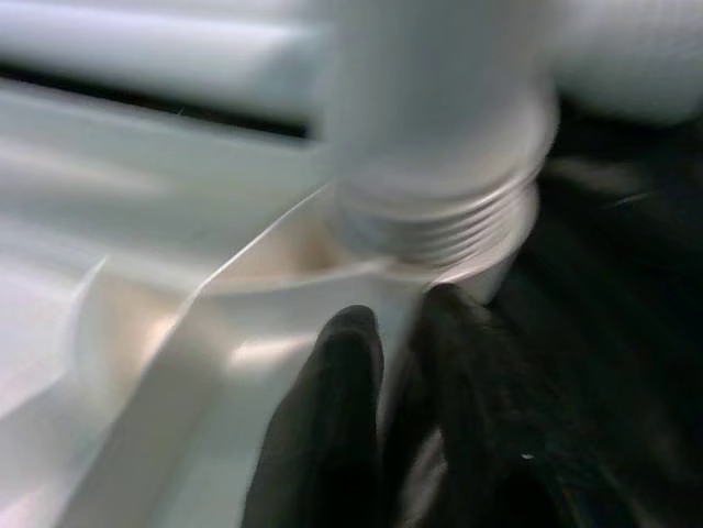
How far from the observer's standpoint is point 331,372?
0.071 meters

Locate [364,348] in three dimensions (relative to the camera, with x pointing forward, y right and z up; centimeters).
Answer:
(7.6, 0.1, -1.5)

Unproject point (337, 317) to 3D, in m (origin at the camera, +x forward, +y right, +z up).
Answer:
(0.088, -0.004, -0.011)

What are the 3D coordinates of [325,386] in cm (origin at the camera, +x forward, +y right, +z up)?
(6.8, -0.5, -1.9)

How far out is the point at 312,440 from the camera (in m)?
0.061

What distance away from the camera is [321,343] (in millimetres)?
80

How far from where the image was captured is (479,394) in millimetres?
64

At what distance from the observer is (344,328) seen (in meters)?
0.083

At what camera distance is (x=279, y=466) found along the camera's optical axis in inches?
2.34

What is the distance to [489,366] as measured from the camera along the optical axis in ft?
0.220

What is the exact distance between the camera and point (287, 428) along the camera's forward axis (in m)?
0.064

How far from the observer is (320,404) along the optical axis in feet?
0.214
